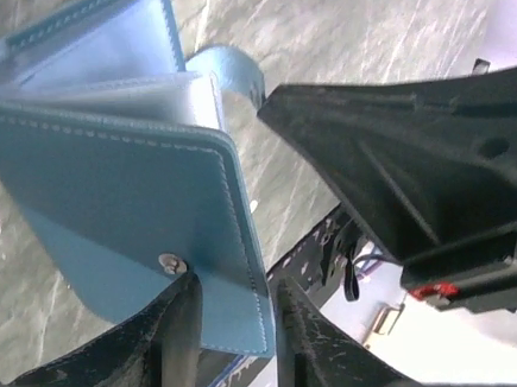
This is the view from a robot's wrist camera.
Query: How far away from the viewer does the wallet at [164, 208] sit, in metres?
Result: 0.129 meters
Query: Sideways distance, fingertips to the wallet at [164, 208], in metres?
Result: 0.018 meters left
